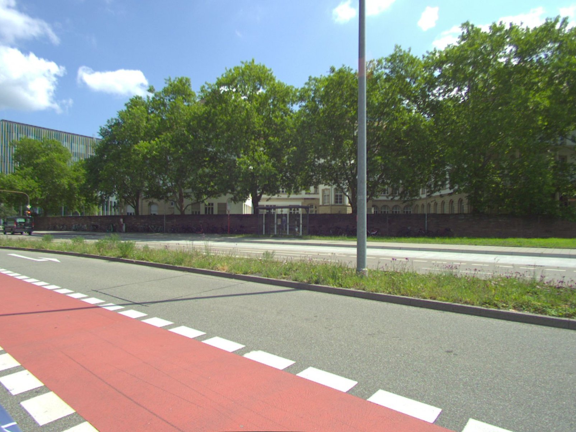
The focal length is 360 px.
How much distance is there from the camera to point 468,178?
33149 mm

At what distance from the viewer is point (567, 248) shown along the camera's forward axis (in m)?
17.7

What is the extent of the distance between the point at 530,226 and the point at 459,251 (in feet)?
69.7

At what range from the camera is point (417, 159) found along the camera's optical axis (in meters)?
31.1

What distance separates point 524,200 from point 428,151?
38.0 ft

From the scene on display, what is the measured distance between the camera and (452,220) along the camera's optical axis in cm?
3499

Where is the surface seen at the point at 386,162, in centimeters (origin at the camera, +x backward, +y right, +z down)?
(-2976, 790, -426)

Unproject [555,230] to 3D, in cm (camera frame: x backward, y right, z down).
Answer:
(-3411, 2403, 125)

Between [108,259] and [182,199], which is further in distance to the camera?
[182,199]

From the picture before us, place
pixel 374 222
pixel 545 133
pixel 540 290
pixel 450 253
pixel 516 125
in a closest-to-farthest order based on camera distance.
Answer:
pixel 540 290
pixel 450 253
pixel 516 125
pixel 374 222
pixel 545 133

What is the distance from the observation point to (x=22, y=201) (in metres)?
62.3

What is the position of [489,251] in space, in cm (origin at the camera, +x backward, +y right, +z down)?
(-1728, 925, 158)

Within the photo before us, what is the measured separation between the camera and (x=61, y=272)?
31.6ft

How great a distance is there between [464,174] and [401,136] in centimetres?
910

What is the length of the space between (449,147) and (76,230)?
4908cm

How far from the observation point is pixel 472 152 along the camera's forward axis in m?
35.8

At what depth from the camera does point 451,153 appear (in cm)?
3400

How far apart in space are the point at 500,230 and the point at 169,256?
32.5m

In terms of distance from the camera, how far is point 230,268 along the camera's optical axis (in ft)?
29.1

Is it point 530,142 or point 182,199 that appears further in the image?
point 182,199

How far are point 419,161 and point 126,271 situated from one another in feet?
89.3

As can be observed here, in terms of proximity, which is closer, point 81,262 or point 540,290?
point 540,290

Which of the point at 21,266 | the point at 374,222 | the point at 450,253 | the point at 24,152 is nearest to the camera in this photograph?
the point at 21,266
